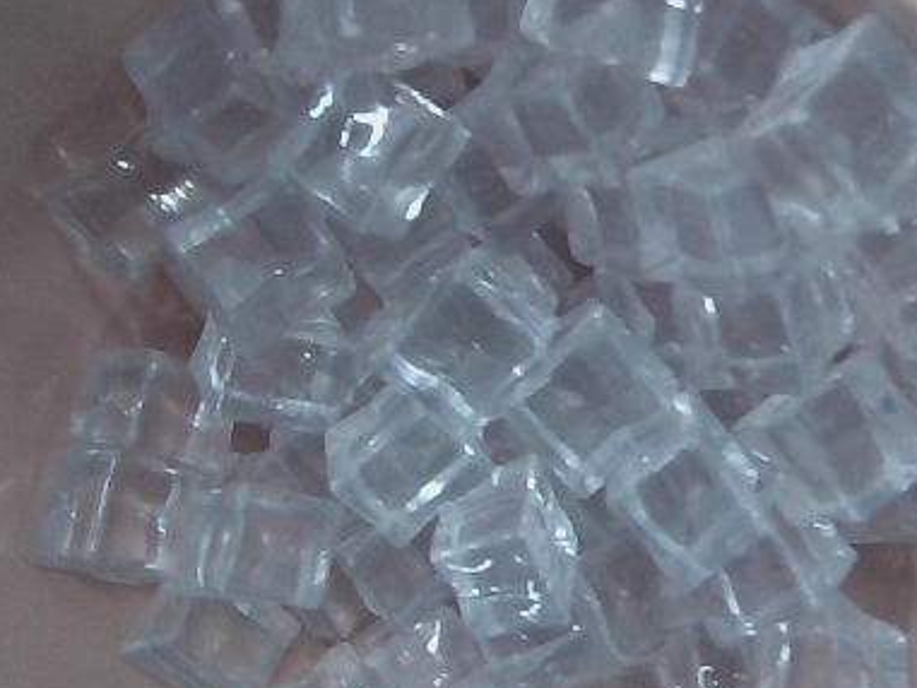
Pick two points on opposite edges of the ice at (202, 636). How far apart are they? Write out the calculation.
True span ~ 2.7 cm
Endpoints: (153, 605), (268, 679)
Span in pixels = sqrt((268 - 153)**2 + (679 - 605)**2) = 137 px
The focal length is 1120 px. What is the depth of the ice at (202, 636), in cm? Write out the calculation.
Depth = focal length * true span / span in pixels = 1120 * 2.7 / 137 = 22.1 cm
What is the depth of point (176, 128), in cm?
18.7
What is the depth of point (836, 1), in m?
0.166
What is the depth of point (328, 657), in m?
0.224
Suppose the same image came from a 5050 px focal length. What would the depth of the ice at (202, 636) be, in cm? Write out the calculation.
Depth = focal length * true span / span in pixels = 5050 * 2.7 / 137 = 99.5 cm
